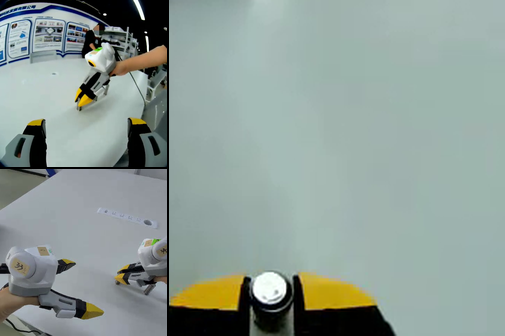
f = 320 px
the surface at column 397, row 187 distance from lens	201 mm
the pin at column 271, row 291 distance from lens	110 mm
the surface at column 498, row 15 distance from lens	408 mm
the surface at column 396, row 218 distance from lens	188 mm
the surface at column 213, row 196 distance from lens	178 mm
